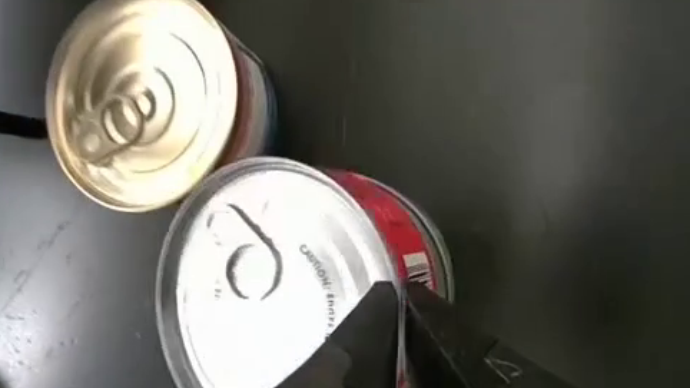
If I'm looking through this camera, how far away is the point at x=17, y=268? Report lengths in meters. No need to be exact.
0.25 m.
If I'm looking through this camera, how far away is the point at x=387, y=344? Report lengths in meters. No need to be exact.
0.07 m.
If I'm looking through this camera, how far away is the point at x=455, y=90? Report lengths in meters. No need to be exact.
0.19 m.
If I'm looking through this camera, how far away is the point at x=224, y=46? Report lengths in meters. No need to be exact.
0.17 m.
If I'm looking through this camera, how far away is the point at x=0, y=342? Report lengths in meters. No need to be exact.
0.25 m.
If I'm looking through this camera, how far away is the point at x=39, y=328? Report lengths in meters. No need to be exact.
0.24 m.
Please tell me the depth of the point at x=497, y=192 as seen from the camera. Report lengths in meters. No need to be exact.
Estimated at 0.18 m.
